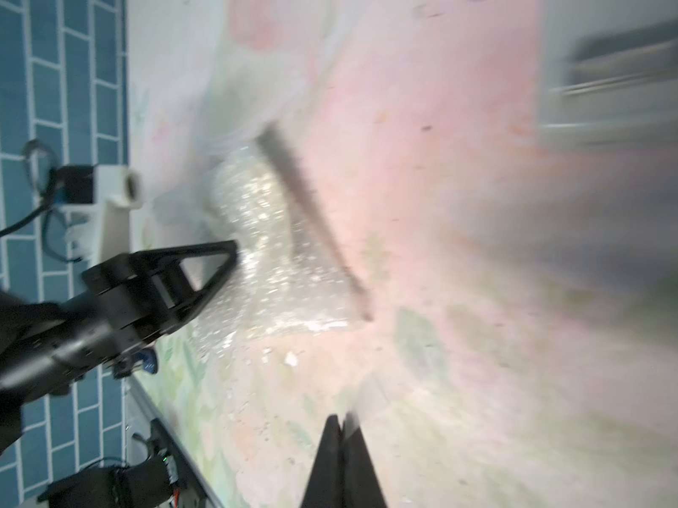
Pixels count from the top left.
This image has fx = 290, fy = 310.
Need the farther of the spot at (x=465, y=437) and the spot at (x=329, y=467) from the camera.
a) the spot at (x=465, y=437) b) the spot at (x=329, y=467)
a
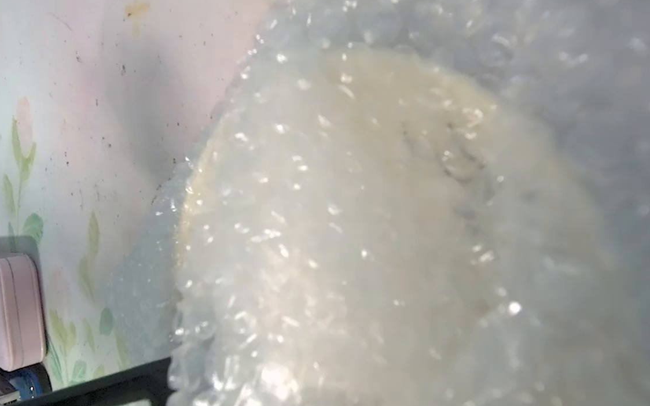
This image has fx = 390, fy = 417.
Need the farther of the spot at (x=572, y=3) and the spot at (x=8, y=329) from the camera.
a) the spot at (x=572, y=3) b) the spot at (x=8, y=329)
b
